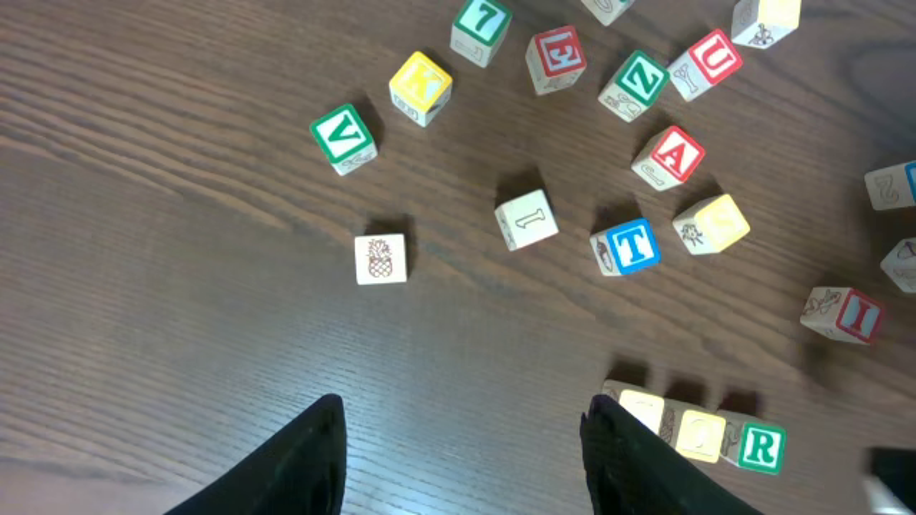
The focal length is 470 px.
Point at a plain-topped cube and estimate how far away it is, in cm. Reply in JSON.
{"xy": [523, 215], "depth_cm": 29.7}
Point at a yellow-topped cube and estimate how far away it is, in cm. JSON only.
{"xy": [421, 83], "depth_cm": 29.6}
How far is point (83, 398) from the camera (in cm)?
29.9
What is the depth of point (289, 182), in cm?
31.6
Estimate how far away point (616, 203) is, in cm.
33.4
